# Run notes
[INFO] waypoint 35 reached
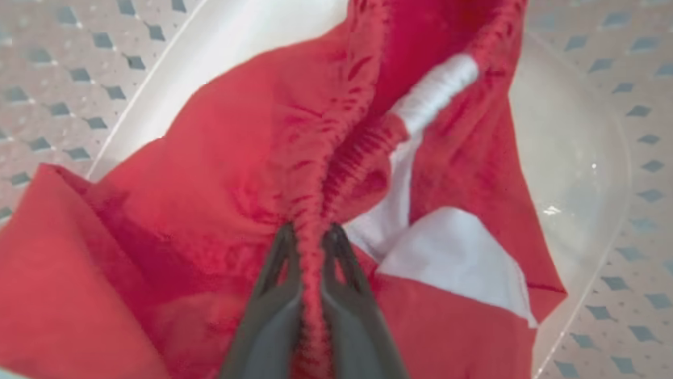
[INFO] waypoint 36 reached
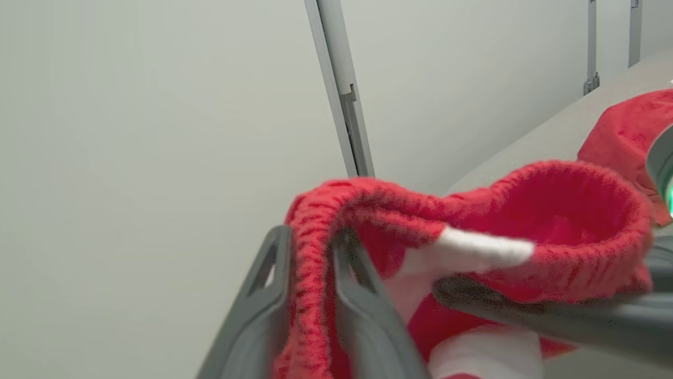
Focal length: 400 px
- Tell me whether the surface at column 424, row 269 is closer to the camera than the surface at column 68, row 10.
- yes
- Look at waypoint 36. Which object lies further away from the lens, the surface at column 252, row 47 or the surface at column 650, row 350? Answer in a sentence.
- I'd go with the surface at column 252, row 47.
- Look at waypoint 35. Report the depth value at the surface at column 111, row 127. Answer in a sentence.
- The depth is 6.0 inches.
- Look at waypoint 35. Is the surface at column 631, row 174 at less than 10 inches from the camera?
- yes
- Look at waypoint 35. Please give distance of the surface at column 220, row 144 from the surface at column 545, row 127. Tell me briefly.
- Best guess: 4.8 inches.
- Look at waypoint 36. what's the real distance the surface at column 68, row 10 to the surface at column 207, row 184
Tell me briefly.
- Straight line: 11.4 inches.
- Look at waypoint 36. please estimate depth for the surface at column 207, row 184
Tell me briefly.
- Roughly 24.6 inches from the viewpoint.
